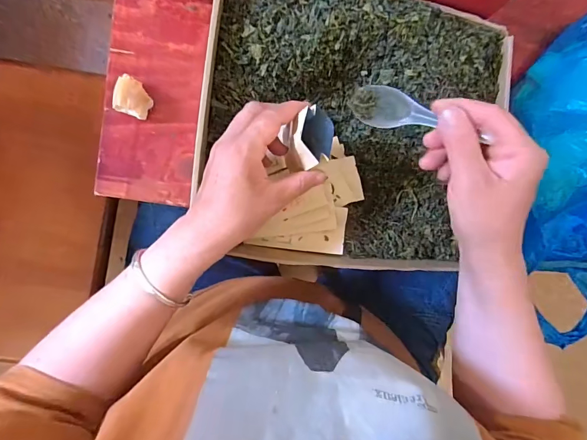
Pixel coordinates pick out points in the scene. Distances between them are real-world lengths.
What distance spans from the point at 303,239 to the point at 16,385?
0.272 metres

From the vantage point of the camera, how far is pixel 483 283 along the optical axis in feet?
1.031

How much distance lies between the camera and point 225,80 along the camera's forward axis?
1.246 ft

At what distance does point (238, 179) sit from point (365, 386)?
0.184 meters

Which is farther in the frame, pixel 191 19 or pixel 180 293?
pixel 191 19

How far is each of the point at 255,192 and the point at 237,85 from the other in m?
0.144

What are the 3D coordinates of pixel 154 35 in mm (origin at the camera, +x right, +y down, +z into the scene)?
(-157, -209, 418)

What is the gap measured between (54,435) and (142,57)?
1.195ft

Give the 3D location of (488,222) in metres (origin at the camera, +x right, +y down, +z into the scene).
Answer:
(0.151, 0.002, 0.285)

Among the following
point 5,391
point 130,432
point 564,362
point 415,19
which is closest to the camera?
point 130,432

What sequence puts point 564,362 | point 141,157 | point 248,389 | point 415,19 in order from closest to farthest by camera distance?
1. point 248,389
2. point 415,19
3. point 141,157
4. point 564,362

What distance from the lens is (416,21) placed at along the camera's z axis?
0.373m

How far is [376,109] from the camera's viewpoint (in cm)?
31.2

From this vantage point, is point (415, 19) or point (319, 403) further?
point (415, 19)

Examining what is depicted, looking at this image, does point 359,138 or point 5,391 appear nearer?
point 5,391

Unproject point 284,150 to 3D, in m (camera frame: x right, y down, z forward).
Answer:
(-0.008, -0.068, 0.360)

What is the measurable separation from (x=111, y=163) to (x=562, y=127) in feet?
1.608

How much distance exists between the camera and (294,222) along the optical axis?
0.399 m

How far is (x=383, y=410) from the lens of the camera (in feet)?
0.846

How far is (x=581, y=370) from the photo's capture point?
160.5cm

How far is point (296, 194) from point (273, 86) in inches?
5.24

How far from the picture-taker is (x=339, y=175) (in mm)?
417

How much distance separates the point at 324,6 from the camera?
37.1cm
